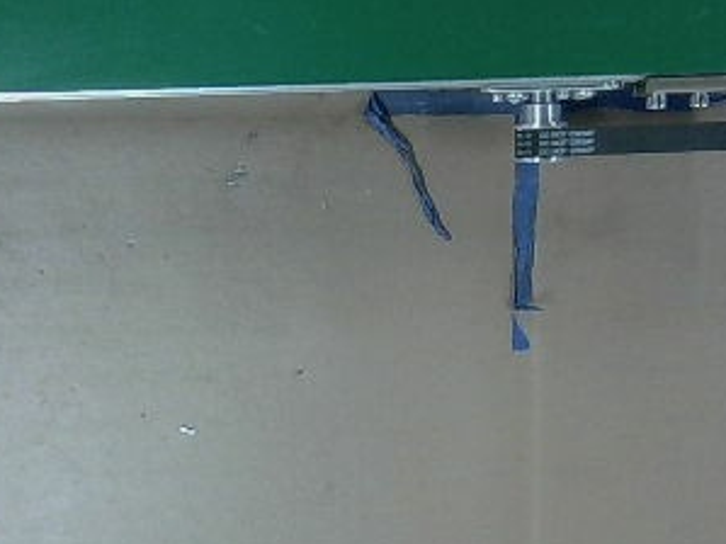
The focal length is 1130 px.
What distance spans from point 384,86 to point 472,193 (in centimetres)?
8.6

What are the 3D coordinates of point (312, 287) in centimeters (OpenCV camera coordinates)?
(-2.1, 0.7, 46.7)

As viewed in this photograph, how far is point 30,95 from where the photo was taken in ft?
1.296

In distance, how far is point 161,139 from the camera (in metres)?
0.464

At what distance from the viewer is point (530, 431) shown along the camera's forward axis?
467 millimetres

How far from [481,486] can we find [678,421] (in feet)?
0.285

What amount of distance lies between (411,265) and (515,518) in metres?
0.116

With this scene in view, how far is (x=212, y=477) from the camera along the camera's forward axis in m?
0.477

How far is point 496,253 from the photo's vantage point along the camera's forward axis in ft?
1.513

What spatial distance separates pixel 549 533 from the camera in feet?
1.545

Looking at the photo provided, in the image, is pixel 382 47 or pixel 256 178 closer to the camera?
pixel 382 47

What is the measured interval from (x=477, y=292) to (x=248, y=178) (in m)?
0.104

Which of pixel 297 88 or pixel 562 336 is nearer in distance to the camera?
pixel 297 88

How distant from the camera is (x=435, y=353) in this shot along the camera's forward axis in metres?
0.466

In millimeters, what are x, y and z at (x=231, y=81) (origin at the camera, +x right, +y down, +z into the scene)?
(-44, -64, 390)

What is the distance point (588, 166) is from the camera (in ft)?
1.495

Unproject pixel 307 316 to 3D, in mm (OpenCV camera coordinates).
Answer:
(-23, 19, 468)

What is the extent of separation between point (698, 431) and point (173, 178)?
0.788 ft

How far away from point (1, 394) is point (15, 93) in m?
0.143

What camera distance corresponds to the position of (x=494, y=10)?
384mm
